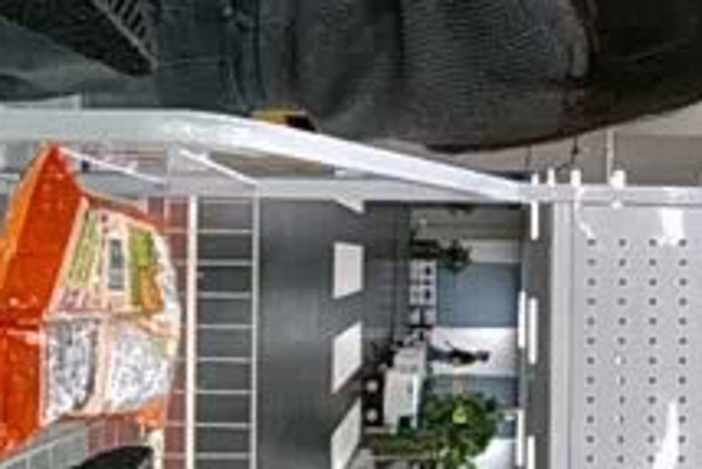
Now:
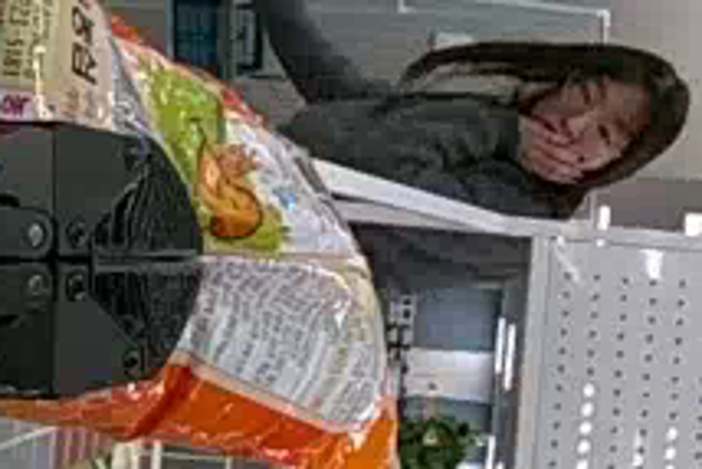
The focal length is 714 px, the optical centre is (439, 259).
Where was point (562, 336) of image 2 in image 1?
[589, 305]
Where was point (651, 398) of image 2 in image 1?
[688, 364]
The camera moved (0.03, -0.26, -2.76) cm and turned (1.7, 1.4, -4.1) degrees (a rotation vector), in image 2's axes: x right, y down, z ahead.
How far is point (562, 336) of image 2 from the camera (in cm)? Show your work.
In image 1: (589, 305)
Lens distortion: small
Corrected for the turn = (589, 305) rotated by (-1.7, -1.4, 4.1) degrees = (567, 336)
Shift in x = 567 - 562 = 5 px, too small to triangulate
Estimated depth ≈ 61.2 cm
